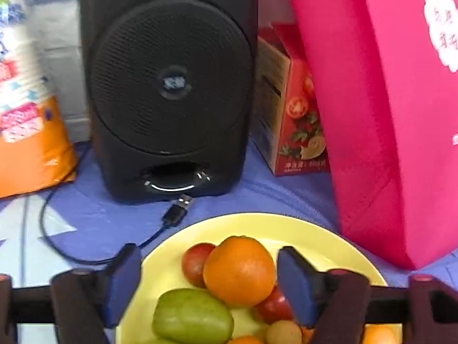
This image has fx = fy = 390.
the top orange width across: 4.4 centimeters
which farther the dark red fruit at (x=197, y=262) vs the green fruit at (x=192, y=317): the dark red fruit
